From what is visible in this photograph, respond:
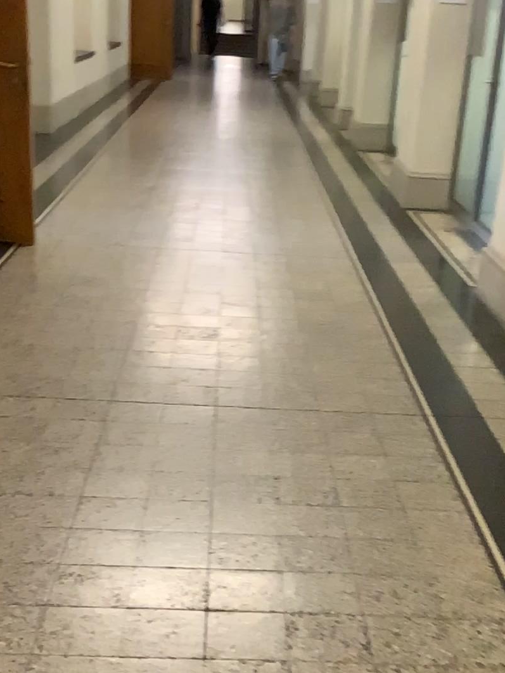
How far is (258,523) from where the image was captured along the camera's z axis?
2.96 m

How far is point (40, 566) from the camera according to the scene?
267 cm

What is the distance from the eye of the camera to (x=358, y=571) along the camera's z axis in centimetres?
273

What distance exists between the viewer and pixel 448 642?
2431 mm

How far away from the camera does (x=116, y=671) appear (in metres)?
2.26

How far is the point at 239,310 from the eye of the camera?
5.00m

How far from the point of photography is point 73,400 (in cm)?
380

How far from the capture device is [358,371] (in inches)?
168

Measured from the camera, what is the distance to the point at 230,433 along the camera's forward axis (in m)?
3.58
